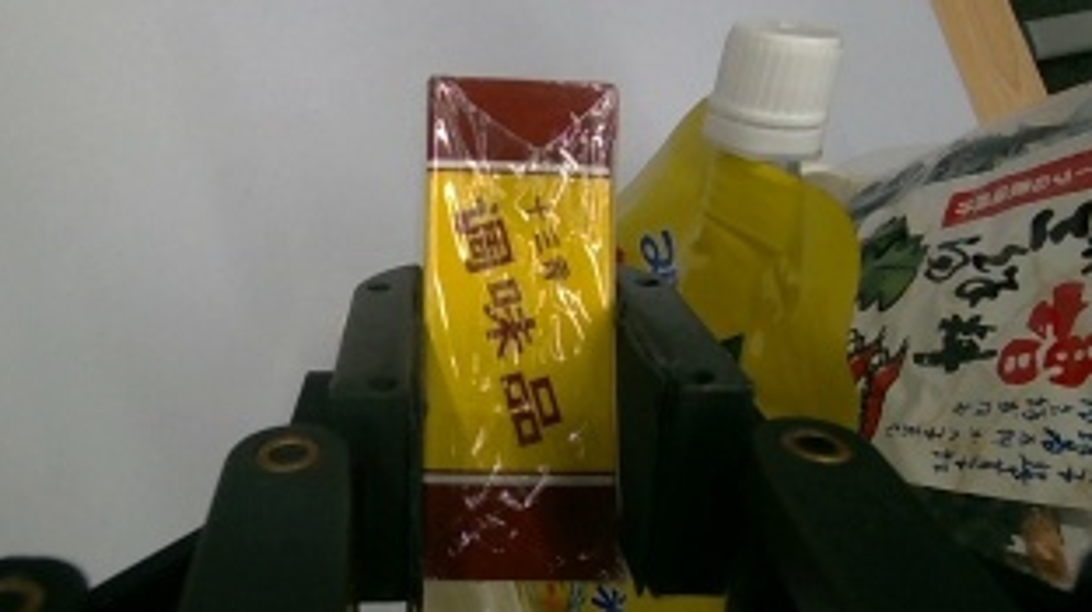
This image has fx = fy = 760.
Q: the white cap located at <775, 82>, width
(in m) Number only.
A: 0.019
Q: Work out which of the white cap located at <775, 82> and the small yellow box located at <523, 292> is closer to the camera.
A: small yellow box
